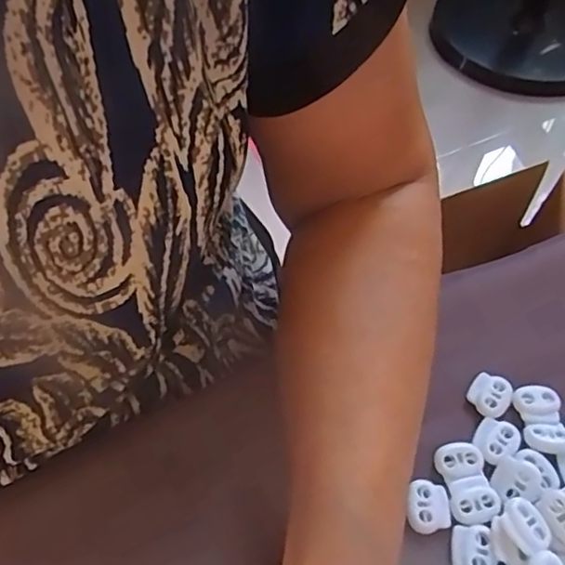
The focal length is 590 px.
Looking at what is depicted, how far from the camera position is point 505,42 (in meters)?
1.429

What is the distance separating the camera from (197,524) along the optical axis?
25.8 centimetres

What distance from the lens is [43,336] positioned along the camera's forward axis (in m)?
0.215

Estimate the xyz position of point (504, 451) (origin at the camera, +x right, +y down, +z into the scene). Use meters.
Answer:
(0.103, 0.078, 0.274)

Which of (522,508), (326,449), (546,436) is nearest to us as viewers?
(326,449)

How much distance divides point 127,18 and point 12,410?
6.32 inches

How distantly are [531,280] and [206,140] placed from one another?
462 mm

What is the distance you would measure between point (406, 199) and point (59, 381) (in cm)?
18.1

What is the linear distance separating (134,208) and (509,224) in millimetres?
738

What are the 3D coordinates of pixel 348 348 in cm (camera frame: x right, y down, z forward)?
(2.7, 2.7, 24.7)

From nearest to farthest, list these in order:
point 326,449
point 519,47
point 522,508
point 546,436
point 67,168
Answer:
point 67,168 < point 326,449 < point 522,508 < point 546,436 < point 519,47

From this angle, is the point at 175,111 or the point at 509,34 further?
the point at 509,34

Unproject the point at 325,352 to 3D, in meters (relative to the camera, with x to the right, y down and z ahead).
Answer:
(0.018, 0.030, 0.250)

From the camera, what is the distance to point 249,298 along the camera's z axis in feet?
1.189

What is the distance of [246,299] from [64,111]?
0.210m

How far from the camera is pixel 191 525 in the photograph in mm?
258

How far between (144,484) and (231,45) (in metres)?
0.195

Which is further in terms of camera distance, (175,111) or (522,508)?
(522,508)

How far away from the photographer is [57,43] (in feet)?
0.497

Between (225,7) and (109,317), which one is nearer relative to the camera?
(225,7)

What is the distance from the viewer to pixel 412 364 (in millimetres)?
258

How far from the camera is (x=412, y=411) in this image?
0.819 feet

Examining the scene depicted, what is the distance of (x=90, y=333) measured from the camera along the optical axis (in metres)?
0.230
